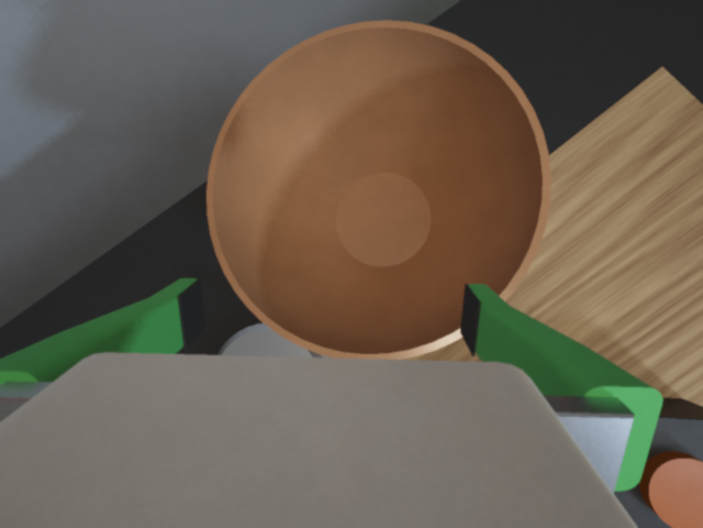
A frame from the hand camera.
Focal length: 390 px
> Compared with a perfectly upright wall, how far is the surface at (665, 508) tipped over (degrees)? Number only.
90
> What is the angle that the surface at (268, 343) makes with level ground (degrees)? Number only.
0
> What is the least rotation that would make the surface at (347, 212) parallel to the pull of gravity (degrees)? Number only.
90
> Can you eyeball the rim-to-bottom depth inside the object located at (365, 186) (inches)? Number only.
3.5
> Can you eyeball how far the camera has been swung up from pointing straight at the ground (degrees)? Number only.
11
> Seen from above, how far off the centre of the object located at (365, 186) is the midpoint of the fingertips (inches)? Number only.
2.3
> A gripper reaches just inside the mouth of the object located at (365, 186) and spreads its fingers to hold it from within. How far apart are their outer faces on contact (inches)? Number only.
6.5
